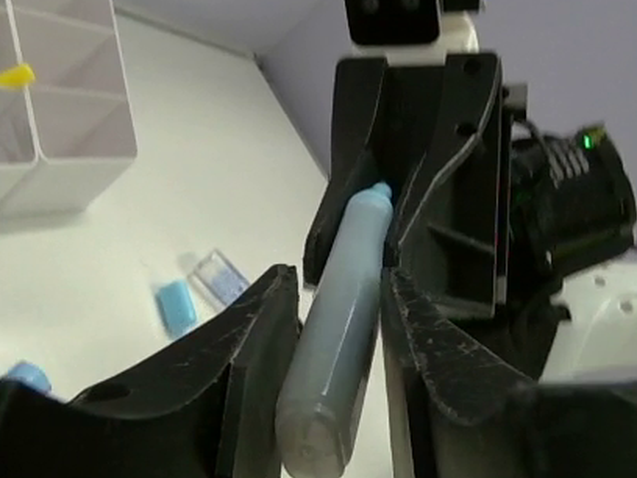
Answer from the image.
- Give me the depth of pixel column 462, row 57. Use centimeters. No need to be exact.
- 23 cm
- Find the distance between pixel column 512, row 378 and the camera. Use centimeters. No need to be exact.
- 8 cm
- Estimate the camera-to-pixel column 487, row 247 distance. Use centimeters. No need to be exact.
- 22 cm
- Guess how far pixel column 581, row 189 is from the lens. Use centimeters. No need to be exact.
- 28 cm
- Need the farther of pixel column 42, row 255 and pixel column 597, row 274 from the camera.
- pixel column 42, row 255
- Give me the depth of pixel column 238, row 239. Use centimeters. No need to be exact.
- 66 cm
